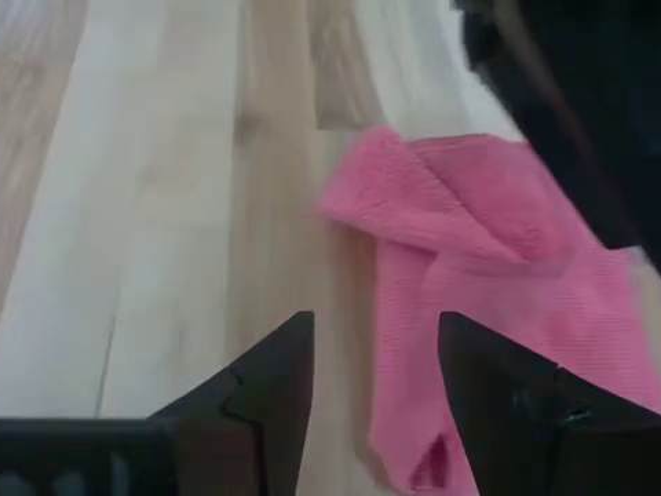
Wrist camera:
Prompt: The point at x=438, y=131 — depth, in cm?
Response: 24.7

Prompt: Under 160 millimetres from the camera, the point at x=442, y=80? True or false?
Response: False

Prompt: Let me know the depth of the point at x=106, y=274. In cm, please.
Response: 18.8

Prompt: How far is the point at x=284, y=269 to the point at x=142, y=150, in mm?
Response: 96

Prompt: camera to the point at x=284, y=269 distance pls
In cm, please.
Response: 19.8

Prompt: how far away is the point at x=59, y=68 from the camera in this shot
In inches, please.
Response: 9.6

